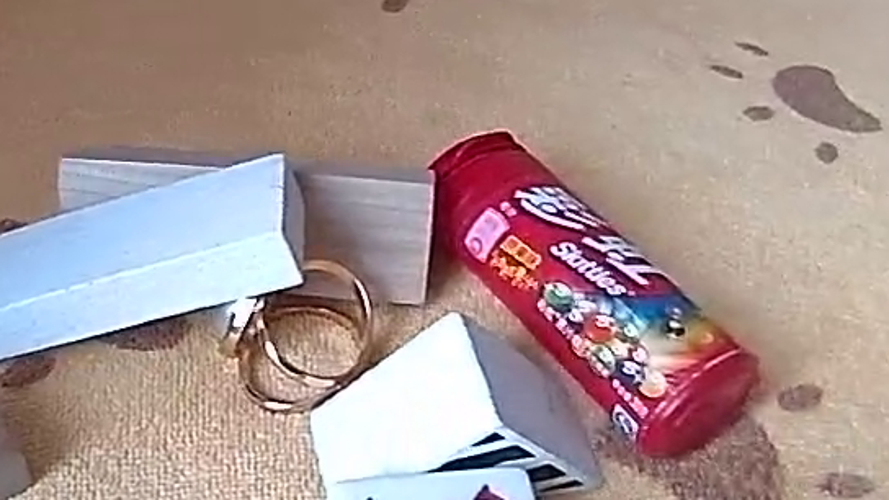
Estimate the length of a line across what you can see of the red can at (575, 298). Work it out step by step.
True span ≈ 3.0 cm
Edge pixels: (538, 338), (628, 242)
Span in the image = sqrt((628 - 538)^2 + (338 - 242)^2) = 132 px
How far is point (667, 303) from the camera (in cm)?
21.0
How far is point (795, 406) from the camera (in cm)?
22.8
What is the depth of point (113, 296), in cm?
21.0
